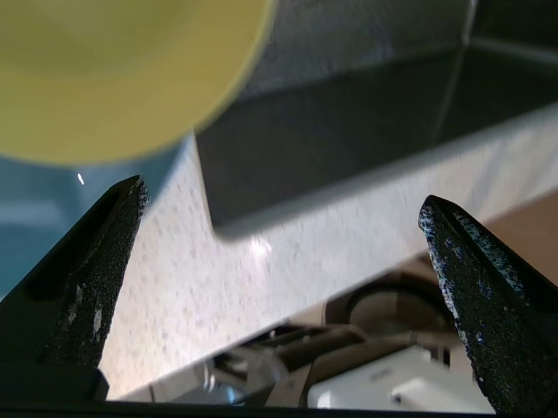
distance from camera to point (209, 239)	0.247 meters
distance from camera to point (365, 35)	0.481 meters
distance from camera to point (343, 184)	0.283 meters
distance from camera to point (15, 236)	0.172 meters
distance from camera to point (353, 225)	0.321 meters
